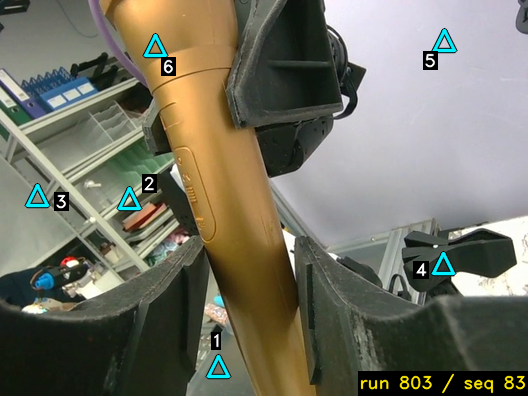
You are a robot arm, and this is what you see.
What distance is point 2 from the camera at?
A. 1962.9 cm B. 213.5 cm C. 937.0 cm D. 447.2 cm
B.
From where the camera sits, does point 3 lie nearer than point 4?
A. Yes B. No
B.
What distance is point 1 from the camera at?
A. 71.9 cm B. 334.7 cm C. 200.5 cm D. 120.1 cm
A.
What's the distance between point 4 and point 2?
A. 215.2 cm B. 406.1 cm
A.
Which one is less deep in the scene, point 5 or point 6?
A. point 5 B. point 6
B.
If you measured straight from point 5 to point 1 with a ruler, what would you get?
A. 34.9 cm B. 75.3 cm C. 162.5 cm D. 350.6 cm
B.
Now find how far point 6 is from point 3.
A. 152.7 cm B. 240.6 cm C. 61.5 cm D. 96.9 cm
B.
